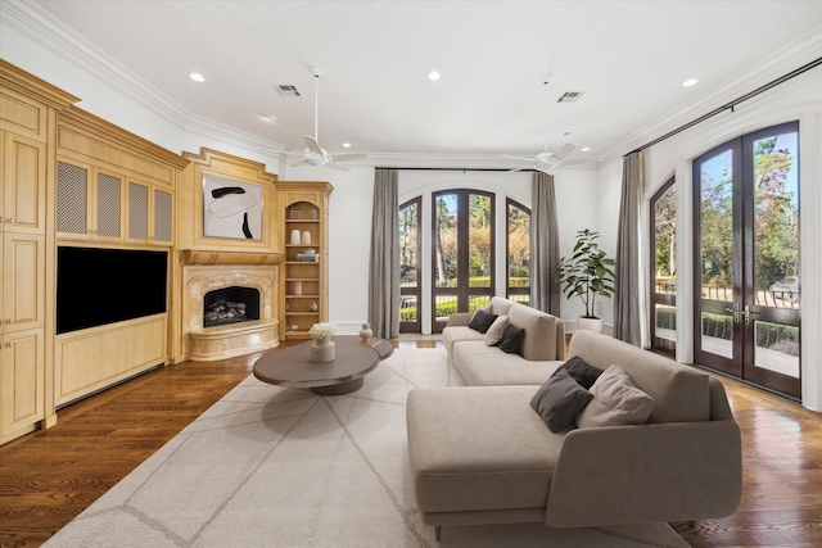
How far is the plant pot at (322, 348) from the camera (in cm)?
319.1
